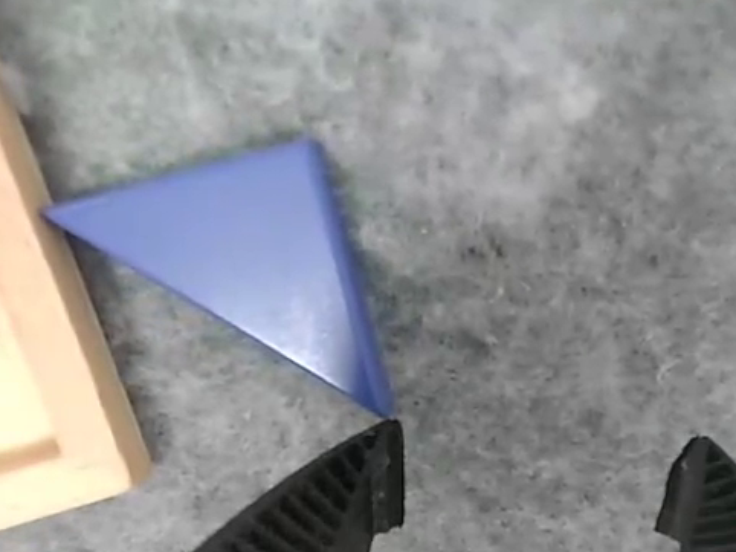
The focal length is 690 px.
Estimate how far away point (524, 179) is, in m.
0.12
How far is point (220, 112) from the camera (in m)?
0.12
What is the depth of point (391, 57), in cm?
12.1
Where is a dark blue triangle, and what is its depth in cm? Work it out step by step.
Location: (242, 250)
Endpoints: (217, 316), (317, 146)
Size in the image = √((317 − 217)² + (316 − 146)²) = 197 px
Actual size ≈ 3.4 cm
Distance = focal length × actual size / size in the image = 690 × 3.4 / 197 = 11.9 cm
